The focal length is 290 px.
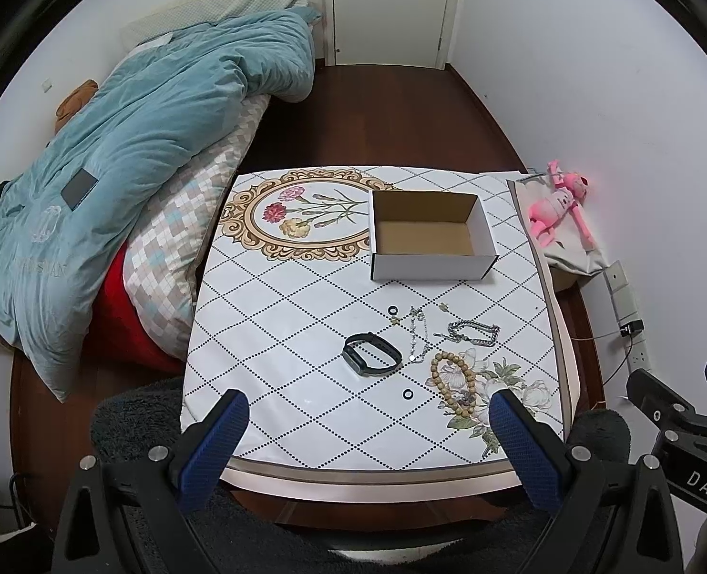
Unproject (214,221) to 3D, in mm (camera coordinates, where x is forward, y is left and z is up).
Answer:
(528, 276, 133)

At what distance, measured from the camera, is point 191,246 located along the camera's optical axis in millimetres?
474

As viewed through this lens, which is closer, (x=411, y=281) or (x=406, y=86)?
(x=411, y=281)

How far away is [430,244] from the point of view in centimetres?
45.6

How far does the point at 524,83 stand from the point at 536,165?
16.31 inches

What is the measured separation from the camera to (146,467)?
55mm

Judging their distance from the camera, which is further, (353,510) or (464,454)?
(353,510)

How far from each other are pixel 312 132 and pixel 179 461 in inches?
58.74

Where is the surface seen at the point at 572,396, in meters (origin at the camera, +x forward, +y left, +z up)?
(0.342, -0.343, -0.167)

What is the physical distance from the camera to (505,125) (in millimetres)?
1183

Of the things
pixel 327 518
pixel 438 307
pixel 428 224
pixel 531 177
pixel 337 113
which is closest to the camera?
pixel 438 307

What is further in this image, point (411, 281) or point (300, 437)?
point (411, 281)

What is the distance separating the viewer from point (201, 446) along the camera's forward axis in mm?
71

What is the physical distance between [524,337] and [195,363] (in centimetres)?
49.0

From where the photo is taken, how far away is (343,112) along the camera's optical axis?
139.5 cm

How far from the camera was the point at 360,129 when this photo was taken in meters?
1.306

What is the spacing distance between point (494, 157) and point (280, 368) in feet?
4.557

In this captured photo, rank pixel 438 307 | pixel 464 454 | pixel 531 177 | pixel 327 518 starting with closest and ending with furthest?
pixel 464 454 < pixel 438 307 < pixel 327 518 < pixel 531 177

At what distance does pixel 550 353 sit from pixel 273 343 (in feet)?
1.358

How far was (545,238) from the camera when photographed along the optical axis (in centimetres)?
78.1

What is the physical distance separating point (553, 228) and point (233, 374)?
0.984m

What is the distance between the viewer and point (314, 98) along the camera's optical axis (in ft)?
4.863

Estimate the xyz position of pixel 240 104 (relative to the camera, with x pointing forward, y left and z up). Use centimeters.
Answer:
(58.5, 28.2, 45.3)
